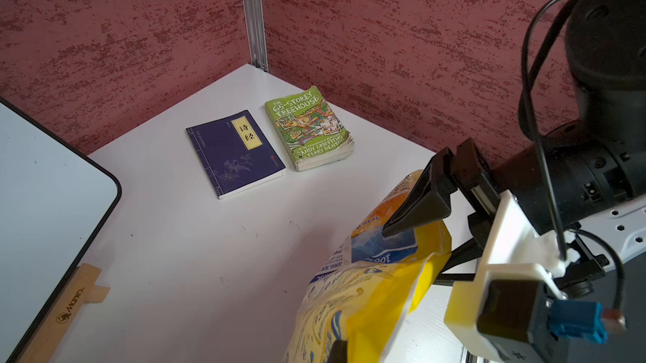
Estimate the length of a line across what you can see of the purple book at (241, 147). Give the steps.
Physical span ~ 12.8 cm
Edges: (203, 166), (265, 137)
Apparent span = sqrt((265 - 203)**2 + (166 - 137)**2) = 68 px
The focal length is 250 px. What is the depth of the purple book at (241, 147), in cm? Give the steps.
Depth = focal length * physical span / apparent span = 250 * 12.8 / 68 = 47.1 cm
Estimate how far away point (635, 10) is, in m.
0.094
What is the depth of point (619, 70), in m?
0.095
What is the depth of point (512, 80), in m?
0.507
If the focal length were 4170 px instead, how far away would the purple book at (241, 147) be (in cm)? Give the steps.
Depth = focal length * physical span / apparent span = 4170 * 12.8 / 68 = 784.9 cm
